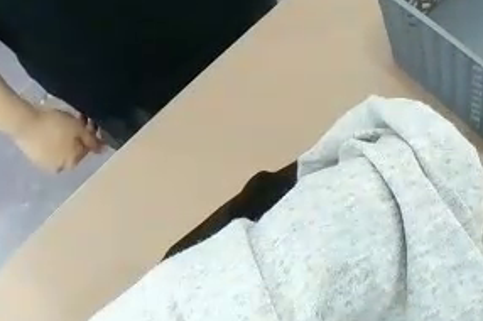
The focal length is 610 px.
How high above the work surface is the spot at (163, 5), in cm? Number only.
1.8
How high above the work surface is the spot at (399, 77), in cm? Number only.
0.0
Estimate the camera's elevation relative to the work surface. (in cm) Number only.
50.6
